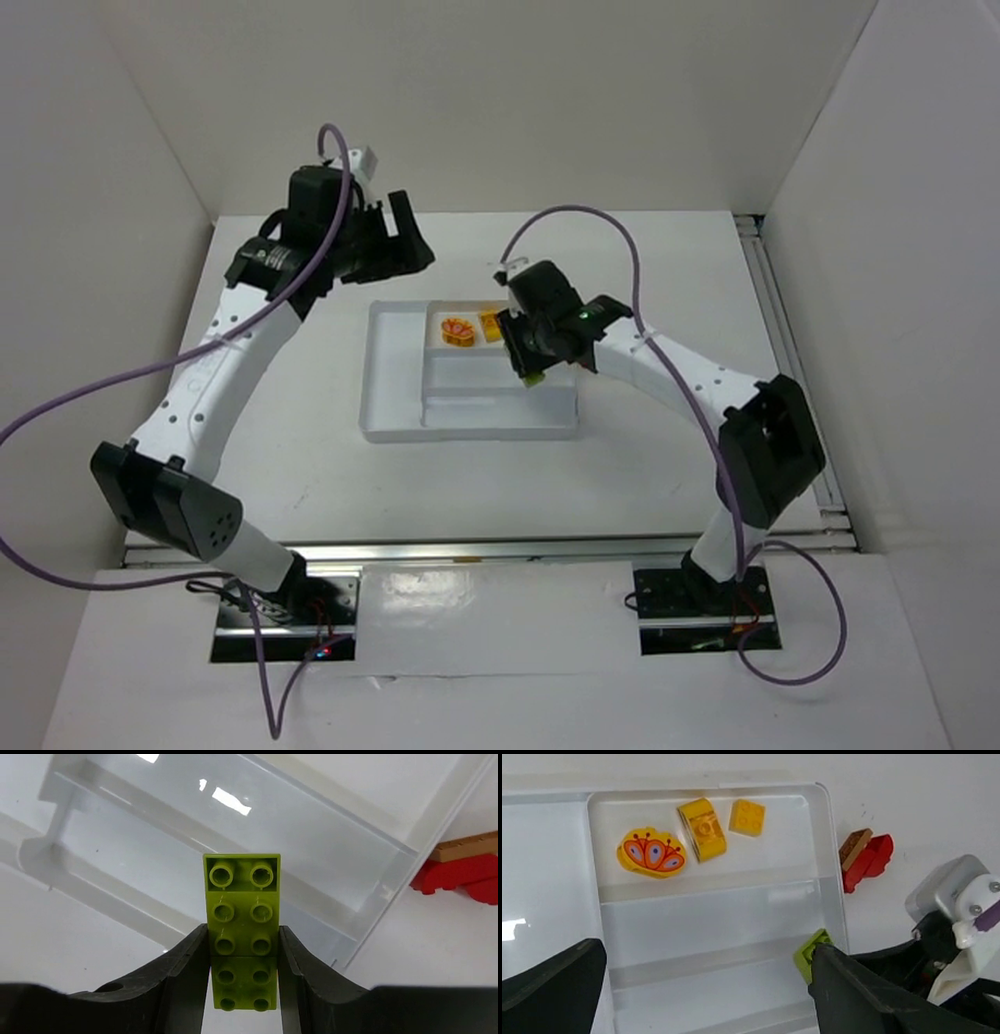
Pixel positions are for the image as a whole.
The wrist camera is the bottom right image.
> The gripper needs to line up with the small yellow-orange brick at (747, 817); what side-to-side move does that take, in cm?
3.2 centimeters right.
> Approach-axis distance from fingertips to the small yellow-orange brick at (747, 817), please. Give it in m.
0.277 meters.
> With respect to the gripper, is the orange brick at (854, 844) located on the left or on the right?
Right.
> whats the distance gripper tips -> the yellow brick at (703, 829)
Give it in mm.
303 millimeters.
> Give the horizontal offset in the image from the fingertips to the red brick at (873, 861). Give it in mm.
186 millimeters right.
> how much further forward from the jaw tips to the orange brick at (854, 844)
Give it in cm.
30.0 centimeters.
